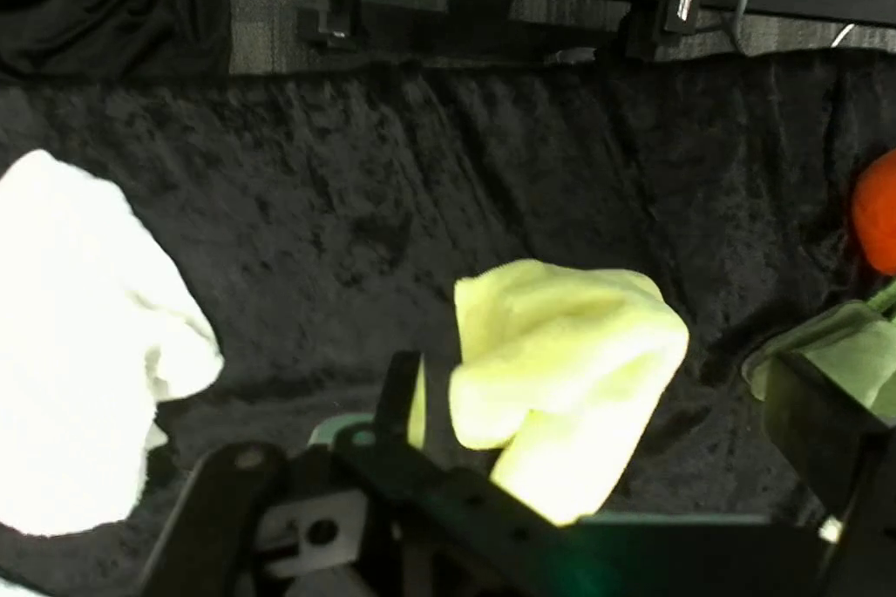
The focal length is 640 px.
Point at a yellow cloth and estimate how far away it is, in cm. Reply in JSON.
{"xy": [575, 336], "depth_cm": 29.2}
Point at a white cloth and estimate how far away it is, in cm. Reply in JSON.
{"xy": [64, 334], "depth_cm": 32.4}
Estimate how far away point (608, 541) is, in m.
0.086
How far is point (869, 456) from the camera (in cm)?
11.9
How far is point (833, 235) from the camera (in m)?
0.371
